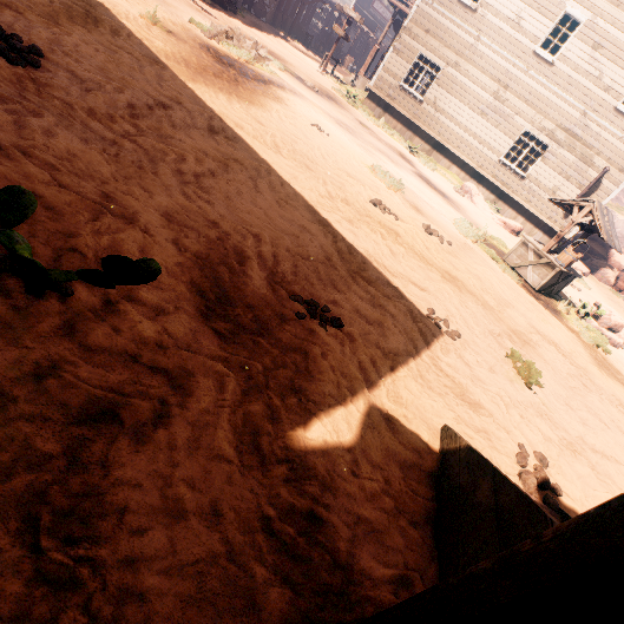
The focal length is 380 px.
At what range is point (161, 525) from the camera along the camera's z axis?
4.62ft

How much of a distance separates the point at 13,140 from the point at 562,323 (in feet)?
31.5

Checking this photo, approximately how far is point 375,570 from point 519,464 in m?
2.15

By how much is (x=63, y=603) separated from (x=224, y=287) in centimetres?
196

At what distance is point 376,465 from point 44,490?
5.69 feet

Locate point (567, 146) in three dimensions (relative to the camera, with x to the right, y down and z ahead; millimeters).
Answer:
(11004, -7083, 15616)

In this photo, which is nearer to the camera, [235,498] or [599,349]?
[235,498]

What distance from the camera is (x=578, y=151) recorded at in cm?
1548

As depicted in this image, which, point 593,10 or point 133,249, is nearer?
point 133,249

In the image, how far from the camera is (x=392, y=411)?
2908 millimetres

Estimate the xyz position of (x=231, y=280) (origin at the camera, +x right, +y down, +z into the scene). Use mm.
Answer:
(-608, -245, 2945)

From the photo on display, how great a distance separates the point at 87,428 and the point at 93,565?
50 centimetres

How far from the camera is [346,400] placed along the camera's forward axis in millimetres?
2649

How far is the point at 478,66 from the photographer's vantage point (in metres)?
16.3

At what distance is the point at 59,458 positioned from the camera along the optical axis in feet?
4.63

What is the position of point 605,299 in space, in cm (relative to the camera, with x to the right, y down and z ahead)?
(1275, -56, 1566)

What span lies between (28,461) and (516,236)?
660 inches

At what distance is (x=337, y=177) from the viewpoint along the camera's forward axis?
7104 millimetres

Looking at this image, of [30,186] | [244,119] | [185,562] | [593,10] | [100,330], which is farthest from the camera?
[593,10]

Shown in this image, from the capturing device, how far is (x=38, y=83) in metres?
3.72

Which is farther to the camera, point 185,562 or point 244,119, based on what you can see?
point 244,119

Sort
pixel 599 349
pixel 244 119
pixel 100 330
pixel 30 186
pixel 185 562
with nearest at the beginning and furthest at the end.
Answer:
1. pixel 185 562
2. pixel 100 330
3. pixel 30 186
4. pixel 244 119
5. pixel 599 349

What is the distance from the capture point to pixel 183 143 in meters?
4.56
